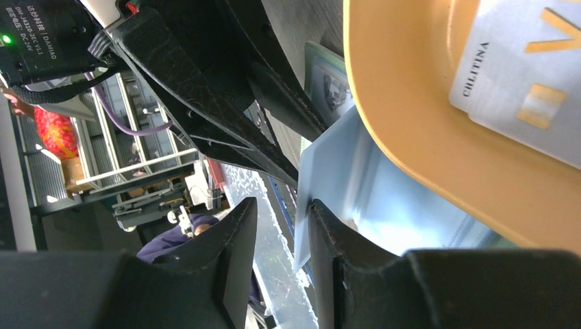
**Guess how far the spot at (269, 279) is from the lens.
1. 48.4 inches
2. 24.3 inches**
2

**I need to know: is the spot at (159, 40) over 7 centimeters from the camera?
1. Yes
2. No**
1

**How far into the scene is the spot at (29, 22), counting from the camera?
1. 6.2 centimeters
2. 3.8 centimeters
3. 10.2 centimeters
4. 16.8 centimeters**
4

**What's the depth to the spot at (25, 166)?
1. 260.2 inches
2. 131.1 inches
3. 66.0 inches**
2

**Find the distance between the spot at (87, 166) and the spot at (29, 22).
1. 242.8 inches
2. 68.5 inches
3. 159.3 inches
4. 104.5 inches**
3

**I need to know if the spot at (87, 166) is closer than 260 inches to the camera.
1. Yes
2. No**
1

